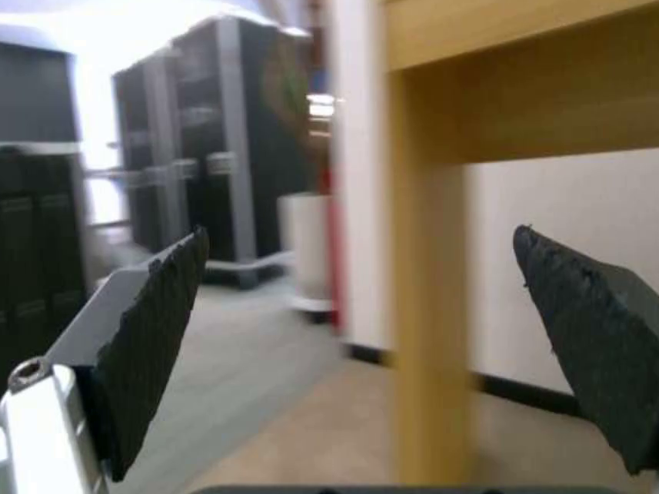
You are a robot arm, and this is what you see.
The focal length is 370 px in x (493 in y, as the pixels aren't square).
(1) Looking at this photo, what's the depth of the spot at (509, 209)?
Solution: 105.7 cm.
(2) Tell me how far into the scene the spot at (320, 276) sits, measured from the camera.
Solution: 181.4 cm.
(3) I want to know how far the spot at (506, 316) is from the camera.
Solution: 110.1 cm.
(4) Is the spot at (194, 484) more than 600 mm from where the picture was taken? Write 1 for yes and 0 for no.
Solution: 1
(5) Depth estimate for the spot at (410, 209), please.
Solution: 53.6 cm.
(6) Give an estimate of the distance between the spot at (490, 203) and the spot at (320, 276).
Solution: 91.6 cm.
